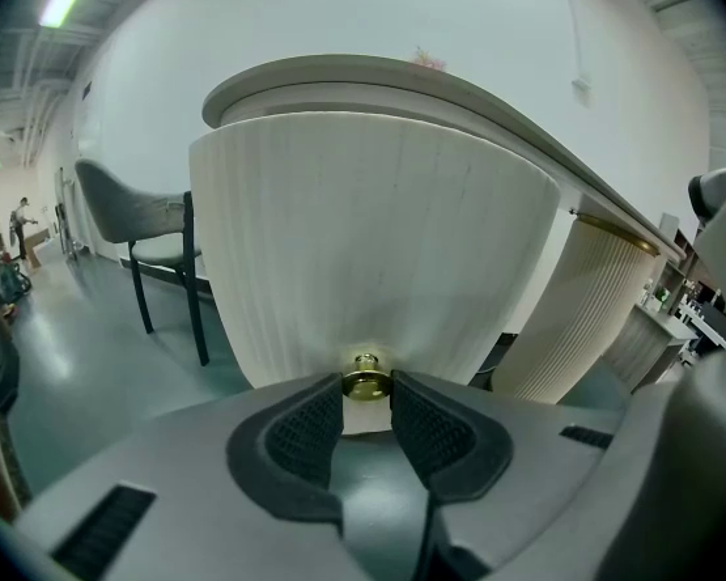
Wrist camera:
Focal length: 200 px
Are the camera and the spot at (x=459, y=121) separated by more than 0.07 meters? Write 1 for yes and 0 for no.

1

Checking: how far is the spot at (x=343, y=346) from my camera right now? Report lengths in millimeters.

115 millimeters

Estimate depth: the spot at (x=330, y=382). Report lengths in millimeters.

101 millimeters

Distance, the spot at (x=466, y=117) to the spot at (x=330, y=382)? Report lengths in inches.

8.0 inches

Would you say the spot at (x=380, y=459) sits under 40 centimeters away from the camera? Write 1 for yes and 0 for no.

0

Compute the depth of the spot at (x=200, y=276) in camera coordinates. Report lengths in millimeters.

1017 millimeters

